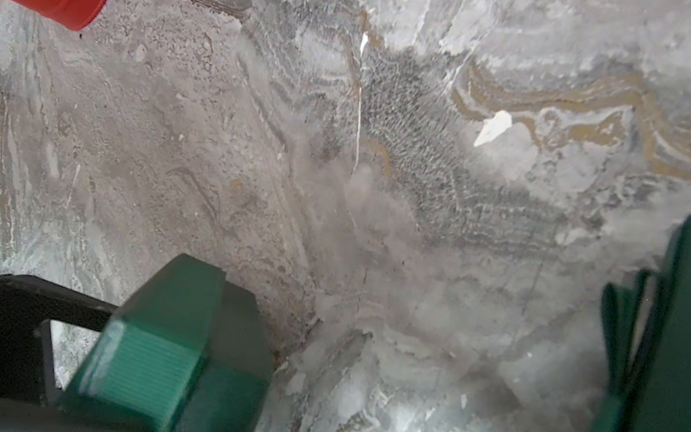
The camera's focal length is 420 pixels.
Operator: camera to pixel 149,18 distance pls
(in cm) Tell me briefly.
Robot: The range from the camera to pixel 149,18 is 25.4 cm.
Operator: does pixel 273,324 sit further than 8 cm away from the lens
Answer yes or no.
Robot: yes
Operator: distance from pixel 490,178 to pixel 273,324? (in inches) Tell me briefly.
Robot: The distance of pixel 490,178 from pixel 273,324 is about 3.9 in.
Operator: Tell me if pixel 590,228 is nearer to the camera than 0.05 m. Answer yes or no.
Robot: no
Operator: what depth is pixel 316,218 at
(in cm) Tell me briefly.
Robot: The camera is separated from pixel 316,218 by 16.7 cm.
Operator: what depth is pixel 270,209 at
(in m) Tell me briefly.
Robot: The depth of pixel 270,209 is 0.182 m.
